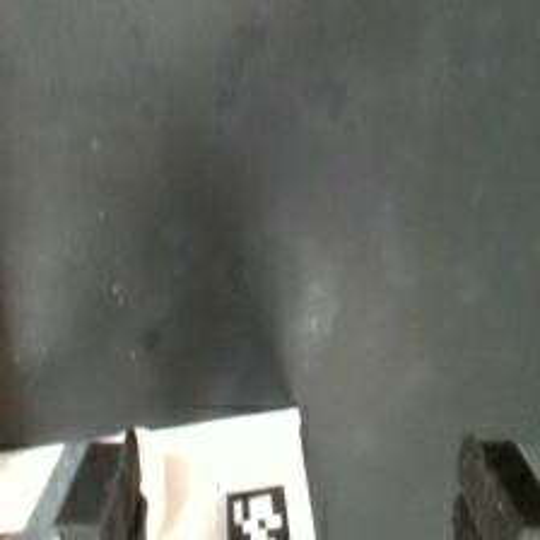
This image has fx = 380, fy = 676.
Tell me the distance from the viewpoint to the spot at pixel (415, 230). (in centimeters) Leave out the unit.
13.8
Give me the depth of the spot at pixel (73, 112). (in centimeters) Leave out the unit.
11.2
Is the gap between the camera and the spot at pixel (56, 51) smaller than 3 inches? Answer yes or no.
no
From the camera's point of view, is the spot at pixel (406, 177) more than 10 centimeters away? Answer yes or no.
yes
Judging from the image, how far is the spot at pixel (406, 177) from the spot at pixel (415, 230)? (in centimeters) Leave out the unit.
1.3
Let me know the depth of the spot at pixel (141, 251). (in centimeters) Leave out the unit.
12.6
